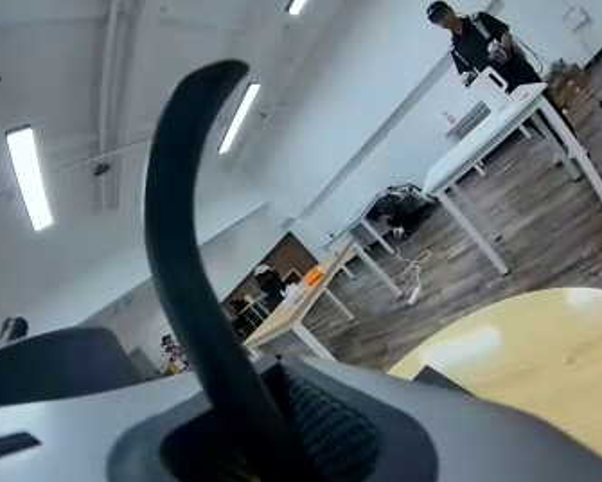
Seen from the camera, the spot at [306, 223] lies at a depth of 556.0 cm.
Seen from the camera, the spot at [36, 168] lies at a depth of 150.8 cm.
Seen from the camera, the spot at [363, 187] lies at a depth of 458.0 cm.
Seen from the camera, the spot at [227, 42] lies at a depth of 287.5 cm.
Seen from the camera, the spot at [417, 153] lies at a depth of 386.4 cm.
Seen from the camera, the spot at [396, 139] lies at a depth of 393.2 cm.
